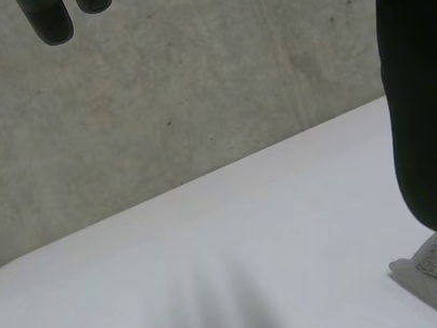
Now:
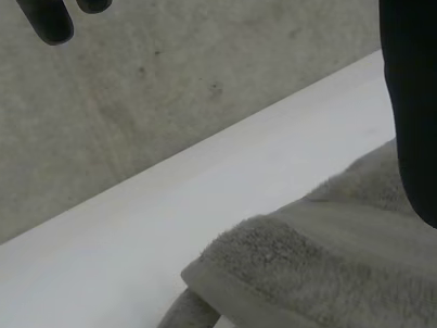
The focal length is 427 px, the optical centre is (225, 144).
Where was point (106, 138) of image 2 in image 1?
[294, 87]
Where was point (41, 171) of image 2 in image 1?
[235, 114]
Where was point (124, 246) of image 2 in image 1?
[333, 188]
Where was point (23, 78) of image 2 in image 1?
[225, 27]
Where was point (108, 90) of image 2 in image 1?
[300, 40]
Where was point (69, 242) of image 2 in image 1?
[270, 181]
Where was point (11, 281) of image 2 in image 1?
[224, 208]
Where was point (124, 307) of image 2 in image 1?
[356, 242]
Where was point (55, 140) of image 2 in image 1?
[249, 86]
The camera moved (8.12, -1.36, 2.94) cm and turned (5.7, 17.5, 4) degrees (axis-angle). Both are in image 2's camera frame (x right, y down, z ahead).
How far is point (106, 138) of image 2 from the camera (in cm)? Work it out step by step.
Match in image 1: (294, 87)
Lens distortion: small
Corrected for the turn = (294, 87) rotated by (-5.7, -17.5, -4) degrees = (160, 130)
Parallax in x = 160 − 106 = 54 px
Pixels from centre = 160 − 225 = -65 px
Depth = (focal length × move right − pixels from centre × move ahead) ÷ parallax = (427 × 8.12 − (-65) × 2.94) ÷ 54 = (3467.24 − (-191.1)) ÷ 54 = 3658.34 ÷ 54 = 67.7 cm
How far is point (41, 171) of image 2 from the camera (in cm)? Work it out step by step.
Match in image 1: (235, 114)
Lens distortion: small
Corrected for the turn = (235, 114) rotated by (-5.7, -17.5, -4) degrees = (101, 161)
Parallax in x = 101 − 41 = 60 px
Pixels from centre = 101 − 225 = -124 px
Depth = (focal length × move right − pixels from centre × move ahead) ÷ parallax = (427 × 8.12 − (-124) × 2.94) ÷ 60 = (3467.24 − (-364.56)) ÷ 60 = 3831.8 ÷ 60 = 63.9 cm
